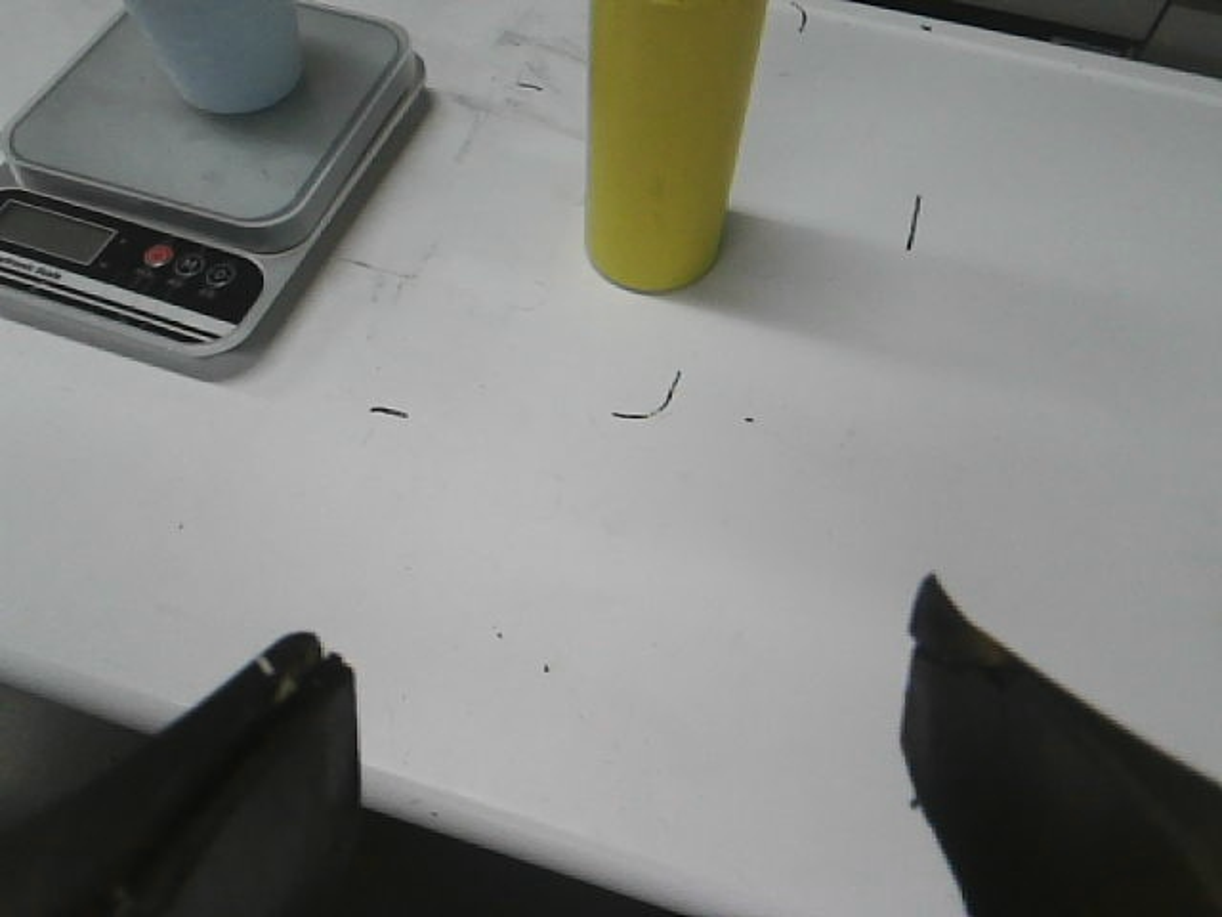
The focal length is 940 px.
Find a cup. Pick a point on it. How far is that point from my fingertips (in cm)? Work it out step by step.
Where the fingertips would meet: pixel (629, 694), depth ~ 11.7 cm
Cup: pixel (673, 62), depth ~ 32.2 cm
Ahead = object depth - fingertip depth = 32.2 - 11.7 = 20.5 cm
Right of the fingertips ~ 2.0 cm
Down from the fingertips ~ -15.9 cm
Distance = sqrt(ahead**2 + right**2 + down**2) = sqrt(20.5**2 + 2.0**2 + (-15.9)**2) = 26.0 cm
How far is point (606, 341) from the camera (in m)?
0.409
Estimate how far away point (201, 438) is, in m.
0.374
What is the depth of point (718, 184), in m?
0.375
